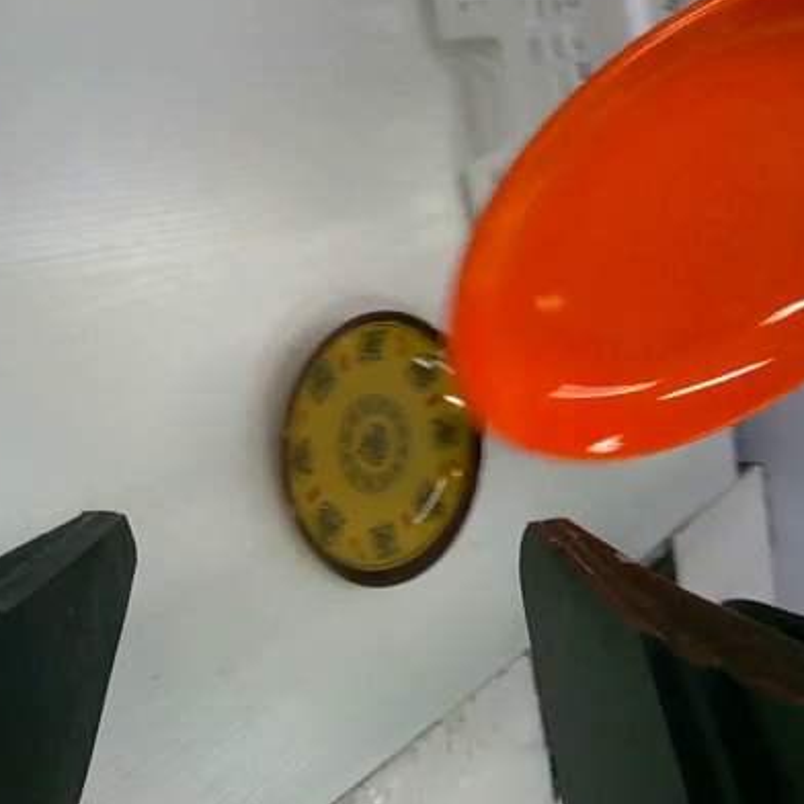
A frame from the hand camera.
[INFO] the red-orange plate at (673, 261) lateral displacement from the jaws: right by 0.091 metres
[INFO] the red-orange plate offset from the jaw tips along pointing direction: 0.091 metres
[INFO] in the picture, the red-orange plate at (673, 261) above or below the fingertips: above
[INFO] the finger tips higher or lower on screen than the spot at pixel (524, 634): higher
